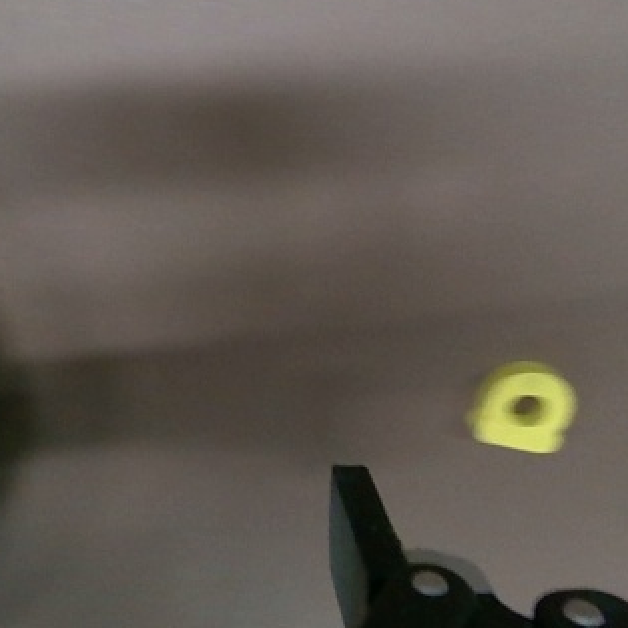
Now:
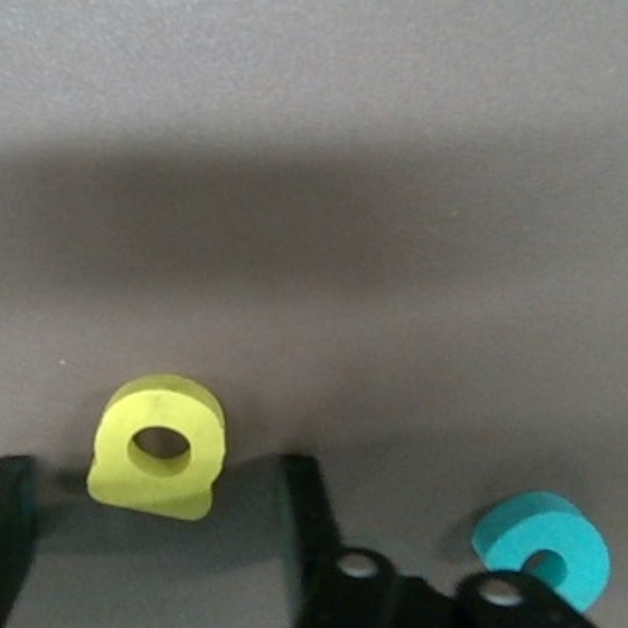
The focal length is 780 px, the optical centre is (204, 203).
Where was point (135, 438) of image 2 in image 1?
[501, 400]
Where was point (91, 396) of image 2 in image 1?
[475, 373]
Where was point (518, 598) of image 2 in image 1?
on the gripper
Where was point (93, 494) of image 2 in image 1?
[477, 436]
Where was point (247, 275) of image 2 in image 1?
[587, 296]
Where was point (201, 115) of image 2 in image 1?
[570, 194]
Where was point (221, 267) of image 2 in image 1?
[570, 291]
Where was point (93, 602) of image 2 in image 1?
[459, 505]
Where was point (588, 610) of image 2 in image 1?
out of view
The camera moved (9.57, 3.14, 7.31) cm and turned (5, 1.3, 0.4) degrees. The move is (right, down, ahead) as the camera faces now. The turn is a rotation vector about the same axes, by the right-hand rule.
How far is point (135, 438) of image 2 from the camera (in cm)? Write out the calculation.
Match in image 1: (501, 400)
Lens distortion: small
With the camera's turn undone = (501, 400) rotated by (-5, -1.3, -0.4) degrees = (490, 470)
Shift in x = 490 - 135 = 355 px
Pixels from centre = 490 - 204 = 286 px
Depth = (focal length × move right - pixels from centre × move ahead) / shift = (780 × 9.57 - 286 × 7.31) / 355 = (7464.6 - 2090.66) / 355 = 5373.94 / 355 = 15.1 cm
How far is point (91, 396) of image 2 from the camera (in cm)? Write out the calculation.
Match in image 1: (475, 373)
Lens distortion: small
With the camera's turn undone = (475, 373) rotated by (-5, -1.3, -0.4) degrees = (463, 442)
Shift in x = 463 - 91 = 372 px
Pixels from centre = 463 - 204 = 259 px
Depth = (focal length × move right - pixels from centre × move ahead) / shift = (780 × 9.57 - 259 × 7.31) / 372 = (7464.6 - 1893.29) / 372 = 5571.31 / 372 = 15.0 cm
